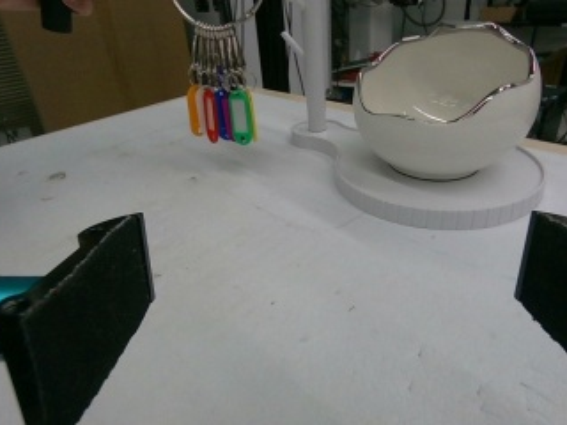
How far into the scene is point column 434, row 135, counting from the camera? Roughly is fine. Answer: 10 inches
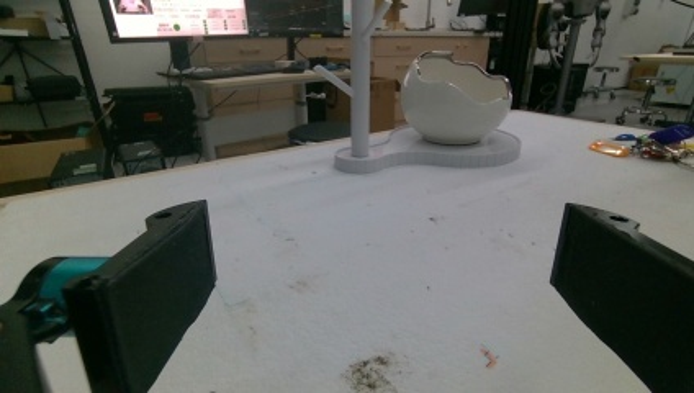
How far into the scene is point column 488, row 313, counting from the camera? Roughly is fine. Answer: 8 inches
